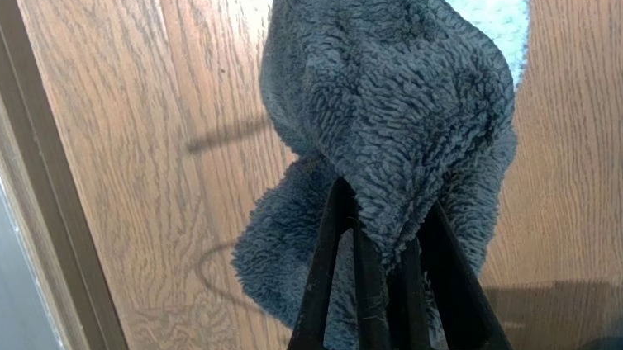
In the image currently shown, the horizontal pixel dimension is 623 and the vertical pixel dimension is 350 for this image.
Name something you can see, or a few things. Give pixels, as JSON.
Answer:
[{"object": "thick grey cloth", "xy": [382, 90]}]

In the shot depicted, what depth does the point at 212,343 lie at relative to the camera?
1.919 feet

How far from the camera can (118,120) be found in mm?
504

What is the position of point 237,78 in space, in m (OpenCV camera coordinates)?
(-0.064, -0.084, 0.485)

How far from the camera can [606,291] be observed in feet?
1.760

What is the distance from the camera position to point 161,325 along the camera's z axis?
0.580 metres

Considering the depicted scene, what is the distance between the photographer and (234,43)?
475 mm

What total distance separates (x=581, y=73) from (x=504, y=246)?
0.175m

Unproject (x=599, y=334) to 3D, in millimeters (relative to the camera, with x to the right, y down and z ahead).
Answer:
(309, 171, 555)

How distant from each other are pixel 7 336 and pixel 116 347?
0.144 metres

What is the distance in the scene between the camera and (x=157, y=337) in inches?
23.05

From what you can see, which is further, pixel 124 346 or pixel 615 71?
pixel 124 346

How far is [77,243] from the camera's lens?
0.525 meters

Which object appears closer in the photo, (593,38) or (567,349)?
(593,38)

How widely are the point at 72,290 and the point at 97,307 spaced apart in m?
0.044

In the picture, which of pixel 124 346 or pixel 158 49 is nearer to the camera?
pixel 158 49

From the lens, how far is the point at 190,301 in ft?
1.864

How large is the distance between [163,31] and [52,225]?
0.648 feet
